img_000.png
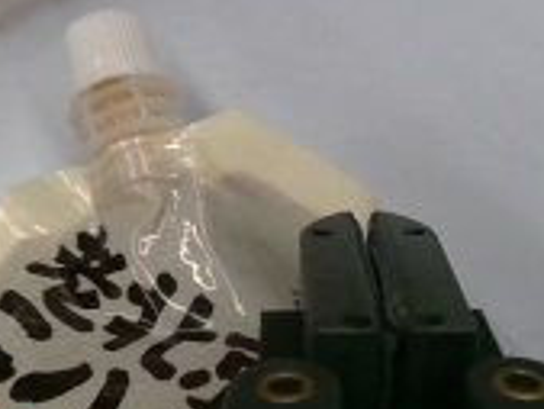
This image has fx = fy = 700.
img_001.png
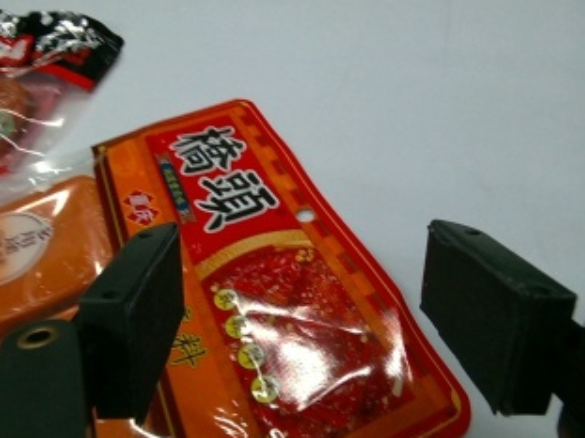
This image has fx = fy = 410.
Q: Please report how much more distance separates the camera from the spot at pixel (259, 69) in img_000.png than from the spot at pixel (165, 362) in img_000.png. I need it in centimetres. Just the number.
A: 7.0
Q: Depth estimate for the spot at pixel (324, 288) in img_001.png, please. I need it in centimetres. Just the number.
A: 14.7
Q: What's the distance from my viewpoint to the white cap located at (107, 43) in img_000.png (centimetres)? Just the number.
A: 13.7
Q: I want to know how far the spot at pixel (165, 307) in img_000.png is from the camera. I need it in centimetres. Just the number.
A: 10.5
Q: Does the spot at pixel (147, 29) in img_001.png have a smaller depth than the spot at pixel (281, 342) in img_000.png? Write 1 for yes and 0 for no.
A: 0
